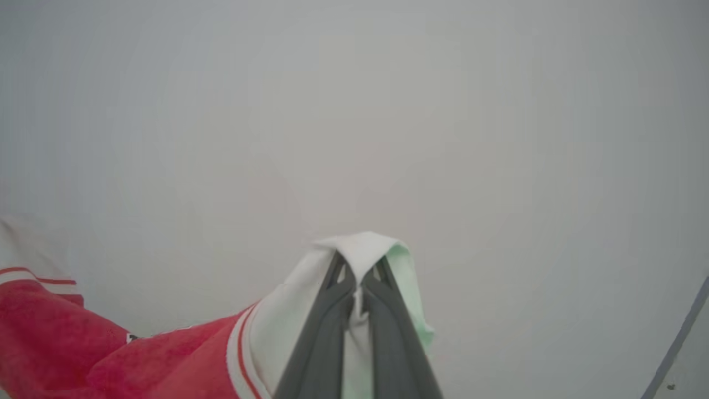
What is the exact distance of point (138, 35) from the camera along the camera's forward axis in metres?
0.413

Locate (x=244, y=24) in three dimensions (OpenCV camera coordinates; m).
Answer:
(-0.152, -0.244, 0.380)

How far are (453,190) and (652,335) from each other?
330 millimetres

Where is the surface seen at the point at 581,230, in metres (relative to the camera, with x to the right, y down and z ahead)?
(0.286, 0.041, 0.337)

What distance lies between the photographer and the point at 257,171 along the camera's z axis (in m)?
0.411

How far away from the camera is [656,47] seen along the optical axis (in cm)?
28.8

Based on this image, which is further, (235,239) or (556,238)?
(235,239)

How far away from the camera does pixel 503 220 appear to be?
1.148 feet

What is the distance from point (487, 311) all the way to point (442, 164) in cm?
20.9

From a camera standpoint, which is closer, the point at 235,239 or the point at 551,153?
the point at 551,153

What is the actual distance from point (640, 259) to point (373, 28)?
0.446m

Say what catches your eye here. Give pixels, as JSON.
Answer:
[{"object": "garment", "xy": [111, 354]}]

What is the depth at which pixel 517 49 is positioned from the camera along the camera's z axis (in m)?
0.318

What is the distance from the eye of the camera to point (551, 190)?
1.104 feet

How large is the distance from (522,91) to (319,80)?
0.254 m

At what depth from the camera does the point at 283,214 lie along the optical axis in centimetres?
41.2

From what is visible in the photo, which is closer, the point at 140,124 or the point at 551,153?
the point at 551,153

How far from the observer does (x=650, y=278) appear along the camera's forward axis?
33.2 cm
